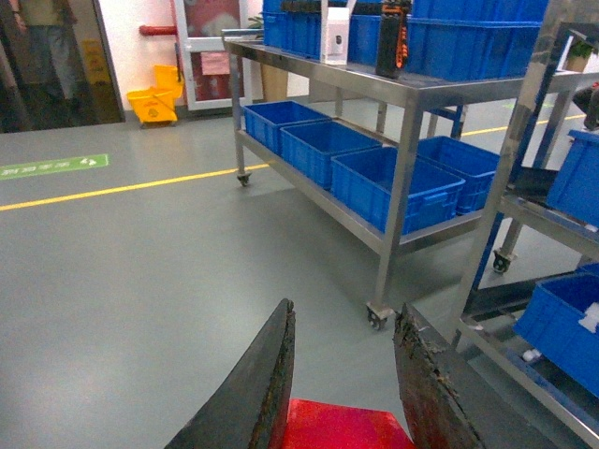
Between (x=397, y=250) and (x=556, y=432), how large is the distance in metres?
0.726

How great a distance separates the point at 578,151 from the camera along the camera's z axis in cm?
82.7

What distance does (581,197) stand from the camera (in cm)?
83.1

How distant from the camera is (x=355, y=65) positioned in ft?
4.631

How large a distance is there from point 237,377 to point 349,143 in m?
1.937

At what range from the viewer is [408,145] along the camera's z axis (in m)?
1.065

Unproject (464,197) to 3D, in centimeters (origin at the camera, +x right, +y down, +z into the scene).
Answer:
(61.1, -13.8, 143.3)

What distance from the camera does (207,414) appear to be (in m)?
0.065

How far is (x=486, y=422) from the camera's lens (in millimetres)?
62

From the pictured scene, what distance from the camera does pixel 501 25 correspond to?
108.4 centimetres

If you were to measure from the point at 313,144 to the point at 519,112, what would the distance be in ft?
4.180

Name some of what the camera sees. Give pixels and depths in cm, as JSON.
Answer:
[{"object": "red block", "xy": [342, 426], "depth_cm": 9.0}]

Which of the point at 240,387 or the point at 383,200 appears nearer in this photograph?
the point at 240,387

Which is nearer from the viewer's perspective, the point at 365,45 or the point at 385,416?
the point at 385,416

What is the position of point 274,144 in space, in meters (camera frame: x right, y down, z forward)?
(-0.158, -0.471, 1.982)

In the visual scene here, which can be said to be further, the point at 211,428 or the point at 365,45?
the point at 365,45

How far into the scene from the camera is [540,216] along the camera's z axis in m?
0.858
